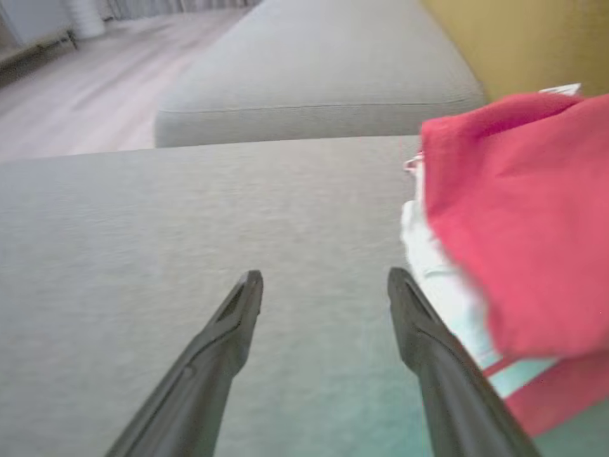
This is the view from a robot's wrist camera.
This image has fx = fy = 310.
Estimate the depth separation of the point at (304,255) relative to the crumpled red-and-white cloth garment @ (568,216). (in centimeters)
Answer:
5.6
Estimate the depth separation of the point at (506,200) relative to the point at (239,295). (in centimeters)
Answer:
5.5
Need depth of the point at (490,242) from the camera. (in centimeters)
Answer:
14.0
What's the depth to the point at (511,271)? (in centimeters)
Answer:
12.1
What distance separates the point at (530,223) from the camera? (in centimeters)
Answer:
13.8
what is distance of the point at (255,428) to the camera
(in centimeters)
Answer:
12.4
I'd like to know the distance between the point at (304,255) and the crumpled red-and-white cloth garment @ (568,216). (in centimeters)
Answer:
13.4
